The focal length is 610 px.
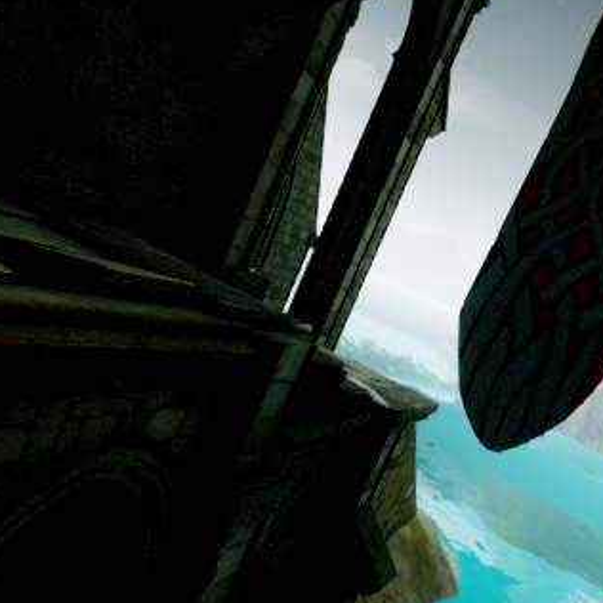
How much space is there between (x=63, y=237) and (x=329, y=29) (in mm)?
4778

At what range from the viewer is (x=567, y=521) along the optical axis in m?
37.9

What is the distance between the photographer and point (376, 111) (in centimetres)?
1065

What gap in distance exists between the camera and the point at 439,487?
133ft

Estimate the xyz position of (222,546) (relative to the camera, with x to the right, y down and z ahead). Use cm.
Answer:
(-60, 191, 483)

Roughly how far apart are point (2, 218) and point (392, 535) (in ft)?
37.6

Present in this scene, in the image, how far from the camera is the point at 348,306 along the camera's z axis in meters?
12.0

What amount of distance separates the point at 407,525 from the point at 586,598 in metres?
8.63

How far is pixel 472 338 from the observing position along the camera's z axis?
587 cm

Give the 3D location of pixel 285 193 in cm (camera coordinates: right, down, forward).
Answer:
(-31, -269, 1601)

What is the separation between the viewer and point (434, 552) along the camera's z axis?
14518mm

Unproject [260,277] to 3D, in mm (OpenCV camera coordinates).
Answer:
(-527, -320, 8922)

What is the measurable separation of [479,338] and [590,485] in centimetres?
4201

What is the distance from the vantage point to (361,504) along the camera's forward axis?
26.8 ft

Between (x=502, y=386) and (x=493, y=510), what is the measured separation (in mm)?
37838

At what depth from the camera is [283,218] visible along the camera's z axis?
641 inches

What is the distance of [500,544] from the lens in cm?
1978

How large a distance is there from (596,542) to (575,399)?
38442 millimetres
